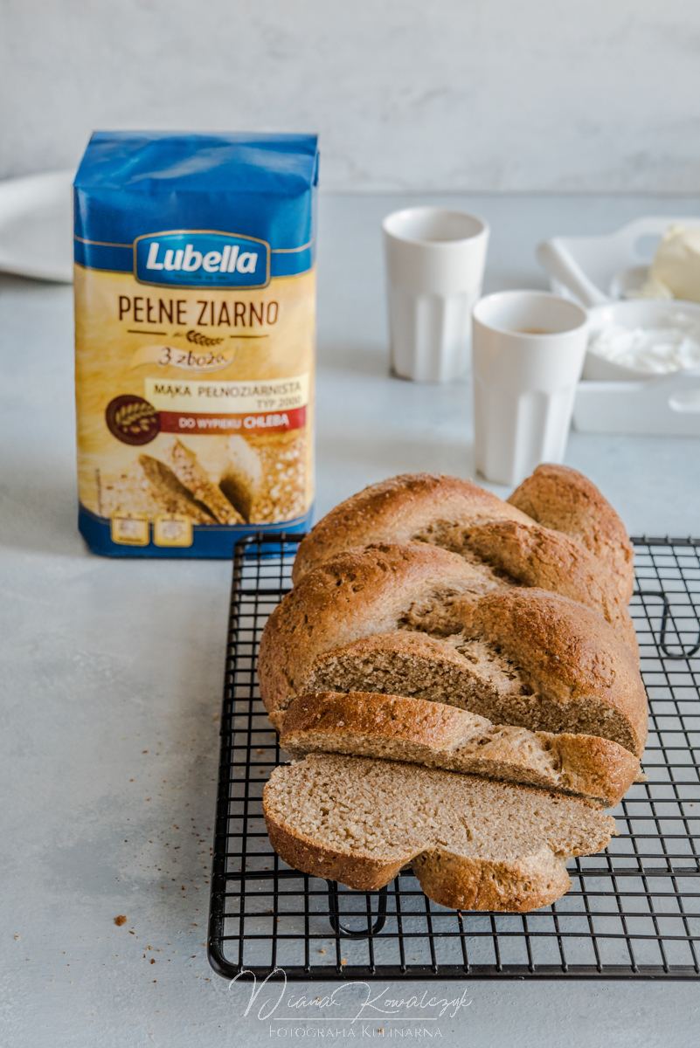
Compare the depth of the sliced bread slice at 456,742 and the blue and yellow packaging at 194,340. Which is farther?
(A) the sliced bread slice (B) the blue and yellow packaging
B
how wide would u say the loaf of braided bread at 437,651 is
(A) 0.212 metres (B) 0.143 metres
B
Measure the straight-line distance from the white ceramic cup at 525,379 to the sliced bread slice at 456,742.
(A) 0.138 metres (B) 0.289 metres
B
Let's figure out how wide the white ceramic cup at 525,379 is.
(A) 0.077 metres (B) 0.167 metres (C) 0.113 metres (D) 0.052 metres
D
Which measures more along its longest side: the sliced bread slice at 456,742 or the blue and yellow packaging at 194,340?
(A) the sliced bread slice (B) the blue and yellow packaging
B
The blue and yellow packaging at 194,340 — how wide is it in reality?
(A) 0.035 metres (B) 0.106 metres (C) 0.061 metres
B
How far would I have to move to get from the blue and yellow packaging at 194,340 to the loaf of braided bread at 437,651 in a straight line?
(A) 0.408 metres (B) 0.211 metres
B
